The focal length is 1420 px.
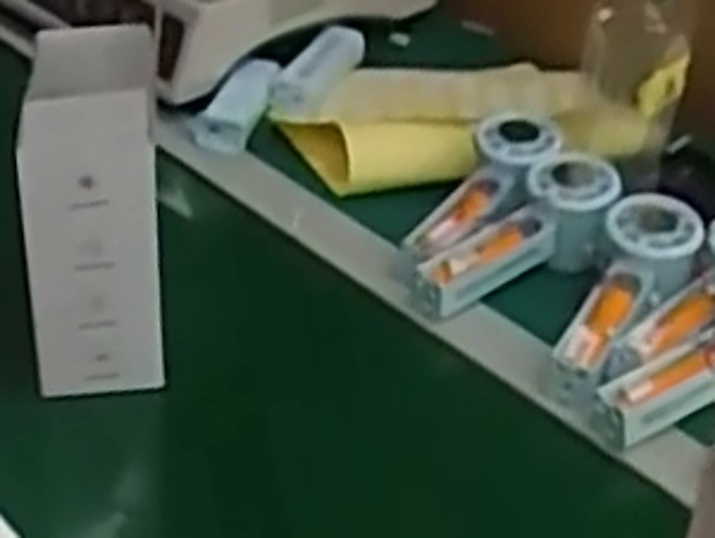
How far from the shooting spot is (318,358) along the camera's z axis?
960 mm

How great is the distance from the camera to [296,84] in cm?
110.8

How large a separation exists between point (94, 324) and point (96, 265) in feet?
0.133

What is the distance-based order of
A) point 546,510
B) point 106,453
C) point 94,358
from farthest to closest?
point 106,453
point 546,510
point 94,358

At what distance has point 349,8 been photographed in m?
1.155

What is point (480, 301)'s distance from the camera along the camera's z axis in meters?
0.897

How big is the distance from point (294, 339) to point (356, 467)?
0.097 metres

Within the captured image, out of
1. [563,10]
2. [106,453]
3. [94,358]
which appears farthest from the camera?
[563,10]

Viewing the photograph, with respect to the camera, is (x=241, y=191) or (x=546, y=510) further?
(x=241, y=191)

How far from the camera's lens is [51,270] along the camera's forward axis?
76.3 centimetres

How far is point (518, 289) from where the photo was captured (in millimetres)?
922

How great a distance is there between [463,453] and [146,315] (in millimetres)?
249

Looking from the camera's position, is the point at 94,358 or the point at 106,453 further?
the point at 106,453

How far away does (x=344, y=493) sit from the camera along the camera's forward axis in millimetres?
952

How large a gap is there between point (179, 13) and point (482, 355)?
1.154ft

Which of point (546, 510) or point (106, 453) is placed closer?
point (546, 510)

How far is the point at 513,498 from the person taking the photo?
909mm

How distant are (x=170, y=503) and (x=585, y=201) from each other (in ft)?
1.138

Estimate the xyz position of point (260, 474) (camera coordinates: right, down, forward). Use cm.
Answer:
(-6.6, 14.1, 96.4)

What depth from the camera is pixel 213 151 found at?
1041 millimetres

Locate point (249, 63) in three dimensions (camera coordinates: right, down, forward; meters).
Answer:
(-0.083, -0.158, 1.089)

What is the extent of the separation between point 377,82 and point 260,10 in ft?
0.400

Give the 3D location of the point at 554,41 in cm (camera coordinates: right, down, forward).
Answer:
(17.0, -19.7, 125.2)
